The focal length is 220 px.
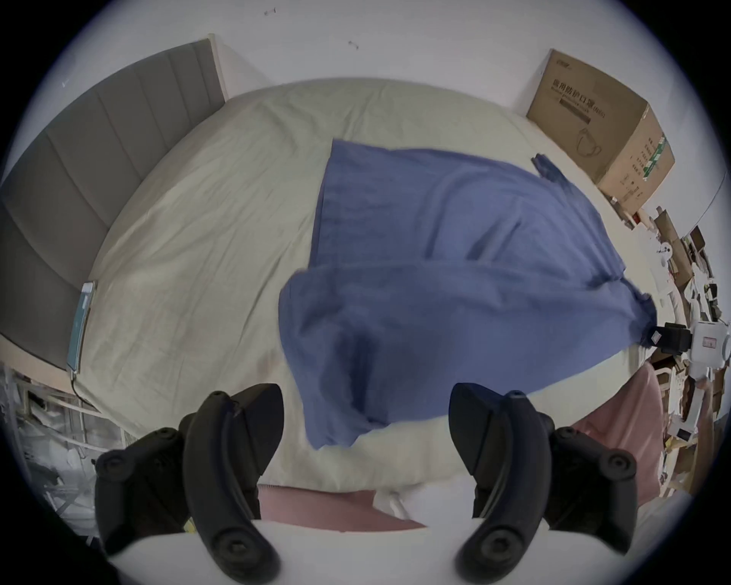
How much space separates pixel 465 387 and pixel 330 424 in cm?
10.0

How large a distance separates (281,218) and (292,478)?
0.834 feet

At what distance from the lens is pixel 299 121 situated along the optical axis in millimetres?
348

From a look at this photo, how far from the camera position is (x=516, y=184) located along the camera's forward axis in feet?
0.97

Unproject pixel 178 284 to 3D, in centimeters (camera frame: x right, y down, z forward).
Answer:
(-21.0, -1.0, 18.3)

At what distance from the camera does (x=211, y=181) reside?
0.854 ft

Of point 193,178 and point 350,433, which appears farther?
point 193,178

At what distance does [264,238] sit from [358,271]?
111mm

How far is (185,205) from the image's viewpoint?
0.24 meters

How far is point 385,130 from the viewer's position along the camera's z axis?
1.088 ft

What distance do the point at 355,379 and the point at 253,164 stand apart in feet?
1.12

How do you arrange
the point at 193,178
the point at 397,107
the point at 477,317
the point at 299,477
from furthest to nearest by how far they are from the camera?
the point at 397,107 → the point at 193,178 → the point at 477,317 → the point at 299,477

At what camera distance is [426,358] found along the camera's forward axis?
0.535 ft

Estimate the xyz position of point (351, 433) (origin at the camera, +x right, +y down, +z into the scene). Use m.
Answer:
(-0.011, 0.101, 0.135)

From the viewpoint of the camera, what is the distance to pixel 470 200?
256mm

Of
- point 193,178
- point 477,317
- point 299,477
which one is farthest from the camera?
point 193,178

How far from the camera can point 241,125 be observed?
36.4 centimetres

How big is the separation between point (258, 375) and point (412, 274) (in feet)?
0.52

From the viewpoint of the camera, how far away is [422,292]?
186 mm

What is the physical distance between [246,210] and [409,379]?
25.7 cm

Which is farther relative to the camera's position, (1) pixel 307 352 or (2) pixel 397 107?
(2) pixel 397 107

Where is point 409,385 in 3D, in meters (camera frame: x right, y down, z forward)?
(0.033, 0.070, 0.155)

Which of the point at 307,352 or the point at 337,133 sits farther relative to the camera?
the point at 337,133
